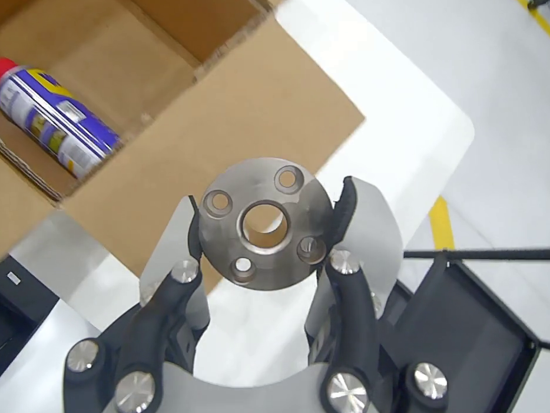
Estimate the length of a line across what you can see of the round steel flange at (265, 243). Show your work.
Physical size ≈ 5.3 cm
Edge pixels: (265, 158), (265, 290)
Apparent size = 290 − 158 = 132 px
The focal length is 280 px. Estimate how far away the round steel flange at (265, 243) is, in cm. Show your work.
Distance = focal length × physical size / apparent size = 280 × 5.3 / 132 = 11.2 cm
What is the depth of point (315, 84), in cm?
23.7
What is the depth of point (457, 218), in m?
1.175
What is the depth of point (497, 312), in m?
0.662
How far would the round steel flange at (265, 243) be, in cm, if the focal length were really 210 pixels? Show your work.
Distance = focal length × physical size / apparent size = 210 × 5.3 / 132 = 8.4 cm
